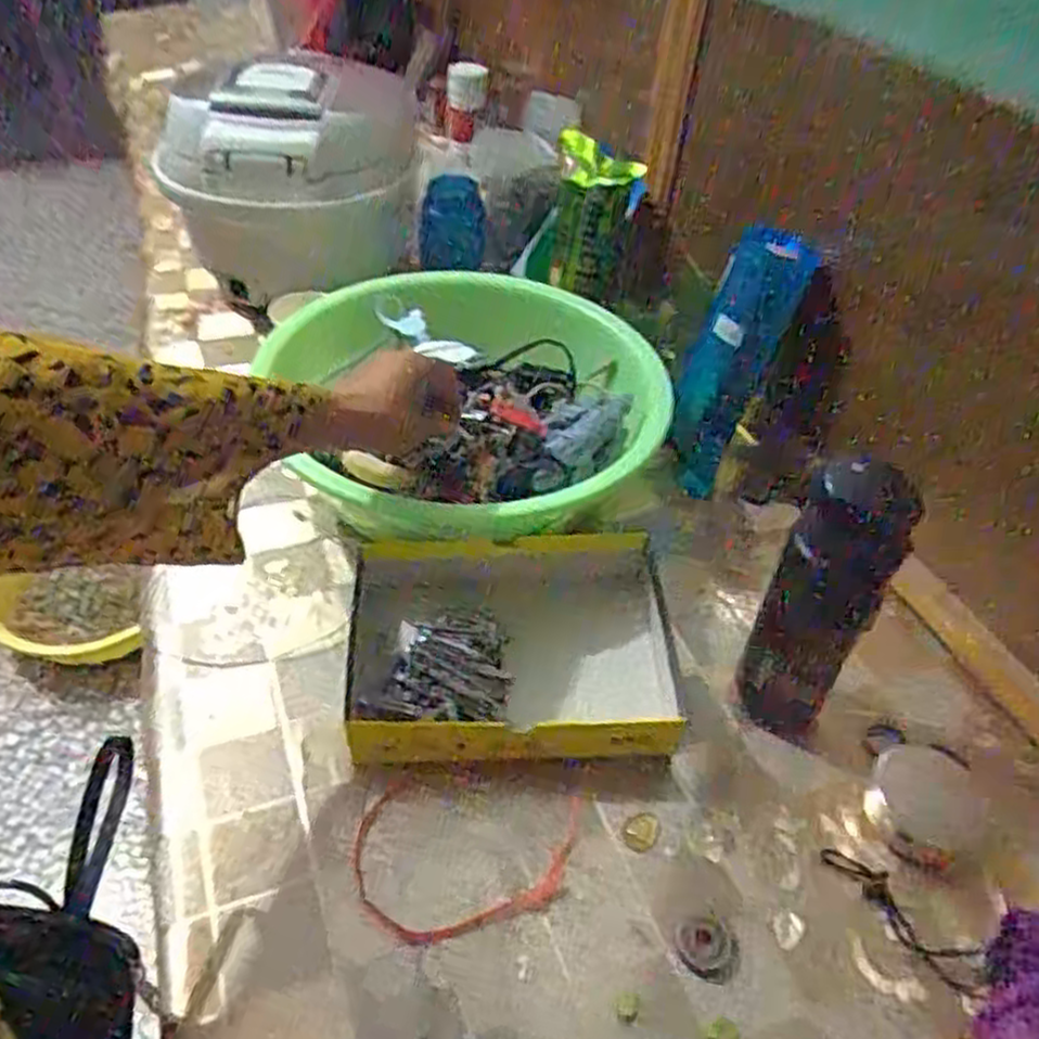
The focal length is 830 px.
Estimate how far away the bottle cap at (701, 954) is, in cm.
49.6
